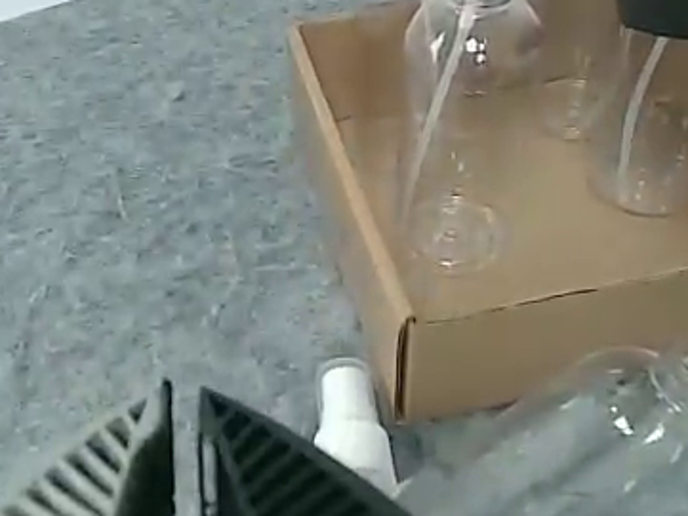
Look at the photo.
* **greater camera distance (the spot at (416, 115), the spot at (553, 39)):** spot at (553, 39)
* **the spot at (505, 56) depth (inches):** 11.1
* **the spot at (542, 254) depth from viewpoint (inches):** 13.6
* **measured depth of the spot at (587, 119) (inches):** 15.7
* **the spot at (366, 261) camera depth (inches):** 11.4
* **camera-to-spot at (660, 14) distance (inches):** 9.6
